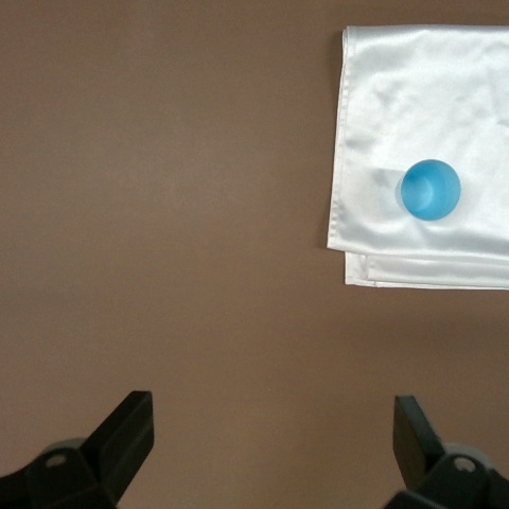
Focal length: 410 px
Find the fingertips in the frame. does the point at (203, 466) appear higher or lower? The point at (203, 466) is lower in the frame.
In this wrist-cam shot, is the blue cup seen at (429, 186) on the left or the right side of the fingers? Right, I think.
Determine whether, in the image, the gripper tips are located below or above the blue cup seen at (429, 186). In the image, the gripper tips are below the blue cup seen at (429, 186).
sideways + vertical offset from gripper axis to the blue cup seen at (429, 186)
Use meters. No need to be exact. Move the gripper 0.17 meters right and 0.12 meters up.
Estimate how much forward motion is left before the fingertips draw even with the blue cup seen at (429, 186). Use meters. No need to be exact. Looks like 0.36 meters.
